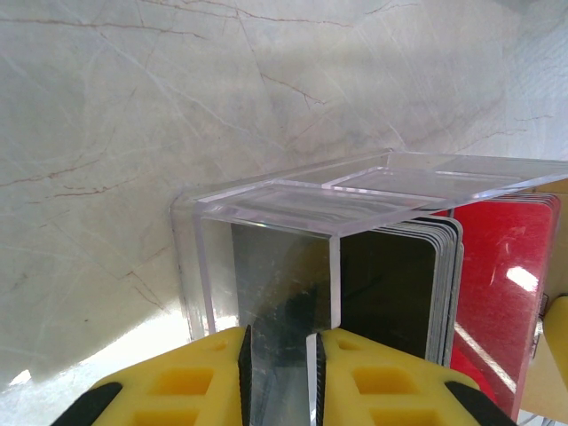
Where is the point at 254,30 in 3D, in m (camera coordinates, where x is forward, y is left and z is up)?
(0.099, 0.007, 0.052)

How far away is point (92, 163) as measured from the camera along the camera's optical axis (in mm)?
82

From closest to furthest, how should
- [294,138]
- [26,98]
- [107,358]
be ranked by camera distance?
[26,98], [107,358], [294,138]

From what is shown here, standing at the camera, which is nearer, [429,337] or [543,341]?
[429,337]

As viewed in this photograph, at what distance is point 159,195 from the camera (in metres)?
0.093

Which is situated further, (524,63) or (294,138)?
(524,63)

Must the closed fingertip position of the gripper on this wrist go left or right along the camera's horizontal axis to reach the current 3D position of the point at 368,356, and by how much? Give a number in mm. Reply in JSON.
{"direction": "right", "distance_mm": 18}

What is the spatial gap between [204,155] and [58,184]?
0.037m

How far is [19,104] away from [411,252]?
9.3 centimetres

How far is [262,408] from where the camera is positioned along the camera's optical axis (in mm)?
103

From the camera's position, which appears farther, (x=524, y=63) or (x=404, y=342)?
(x=524, y=63)

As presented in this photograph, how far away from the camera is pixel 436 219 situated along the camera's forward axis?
0.089m

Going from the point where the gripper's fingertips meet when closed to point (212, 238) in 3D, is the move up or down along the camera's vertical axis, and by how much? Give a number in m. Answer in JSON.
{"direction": "up", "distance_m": 0.028}

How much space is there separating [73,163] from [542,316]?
0.491 feet

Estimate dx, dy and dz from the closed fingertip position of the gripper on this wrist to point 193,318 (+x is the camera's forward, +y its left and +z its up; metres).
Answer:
(0.014, 0.027, 0.003)

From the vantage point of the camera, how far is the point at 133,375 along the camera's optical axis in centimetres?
6.4

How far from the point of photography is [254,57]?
10.1 cm

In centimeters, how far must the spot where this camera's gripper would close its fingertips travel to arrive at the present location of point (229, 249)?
2.9

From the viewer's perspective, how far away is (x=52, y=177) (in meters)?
0.078

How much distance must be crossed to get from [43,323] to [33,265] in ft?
0.050

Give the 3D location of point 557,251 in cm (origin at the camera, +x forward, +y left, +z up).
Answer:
(10.8, -8.7, -1.2)

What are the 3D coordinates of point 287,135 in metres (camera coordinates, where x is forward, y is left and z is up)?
(0.114, -0.003, 0.026)

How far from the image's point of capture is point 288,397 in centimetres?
9.5

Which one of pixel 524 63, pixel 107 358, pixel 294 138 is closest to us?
pixel 107 358

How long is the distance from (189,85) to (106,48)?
2.1 centimetres

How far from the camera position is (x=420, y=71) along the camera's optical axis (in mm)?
147

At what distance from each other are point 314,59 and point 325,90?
1.1 cm
